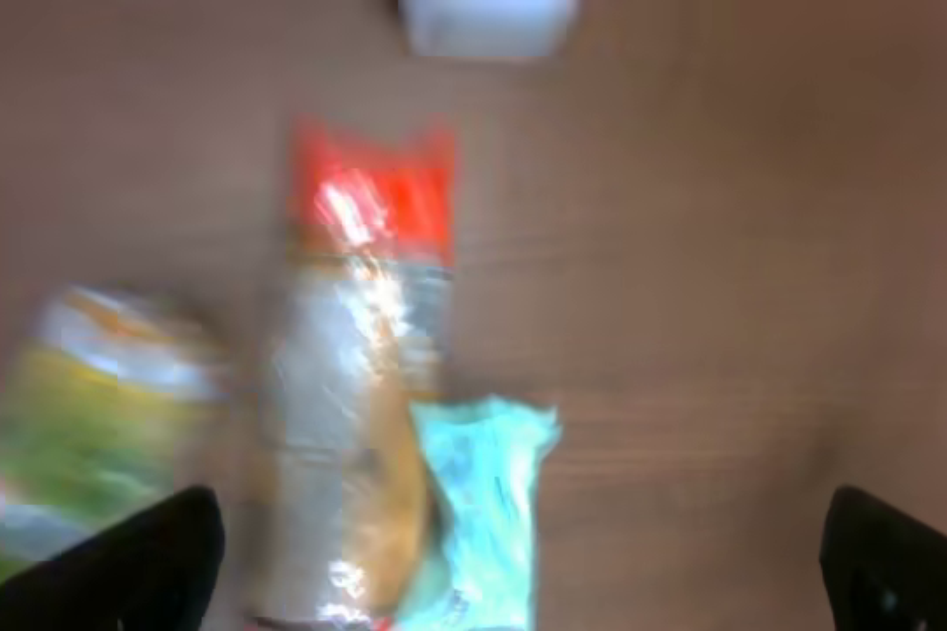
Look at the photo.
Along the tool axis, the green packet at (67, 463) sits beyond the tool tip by 108 mm.
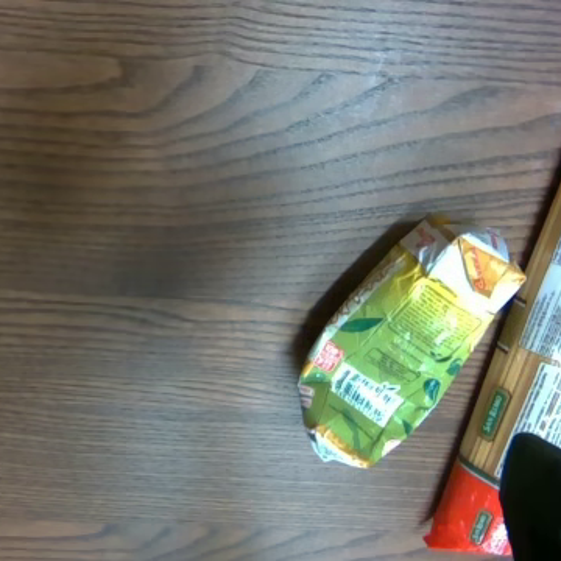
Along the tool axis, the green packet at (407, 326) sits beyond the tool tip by 139 mm.
